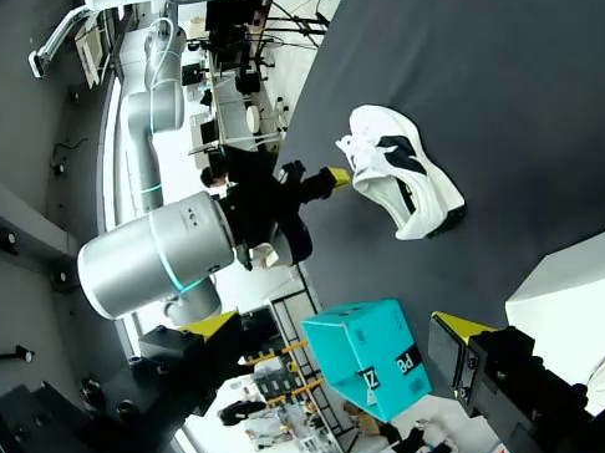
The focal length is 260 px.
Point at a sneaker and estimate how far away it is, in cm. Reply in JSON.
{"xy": [395, 173], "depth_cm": 38.9}
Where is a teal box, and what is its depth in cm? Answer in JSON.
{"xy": [367, 355], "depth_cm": 53.0}
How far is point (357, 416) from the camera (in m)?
2.681
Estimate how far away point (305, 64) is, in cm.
222.9
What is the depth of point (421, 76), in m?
0.384
